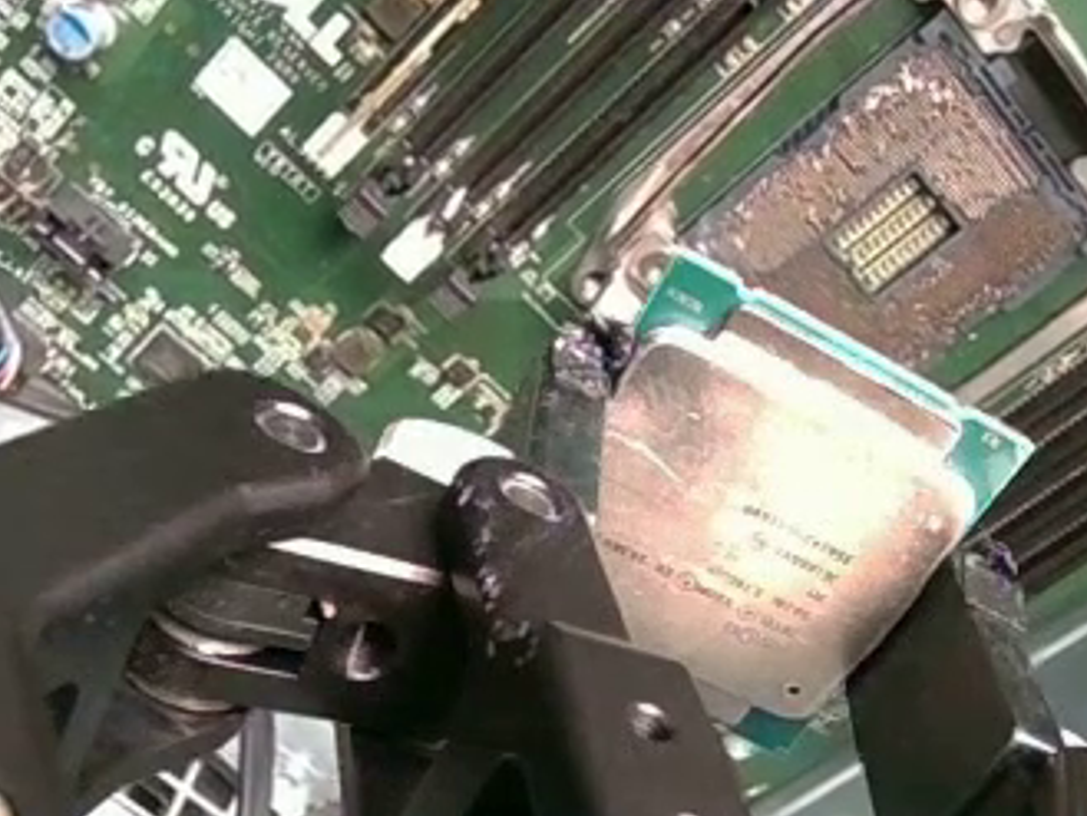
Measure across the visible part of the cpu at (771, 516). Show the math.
Actual size ≈ 4.0 cm
Endpoints: (605, 420), (913, 599)
Size in the image = sqrt((913 - 605)^2 + (599 - 420)^2) = 356 px
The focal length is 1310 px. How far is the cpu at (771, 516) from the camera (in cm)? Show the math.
Depth = focal length * actual size / size in the image = 1310 * 4.0 / 356 = 14.7 cm
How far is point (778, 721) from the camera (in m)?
0.161
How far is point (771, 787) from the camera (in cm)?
31.2
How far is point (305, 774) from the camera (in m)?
0.331
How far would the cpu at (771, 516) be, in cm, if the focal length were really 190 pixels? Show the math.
Depth = focal length * actual size / size in the image = 190 * 4.0 / 356 = 2.1 cm
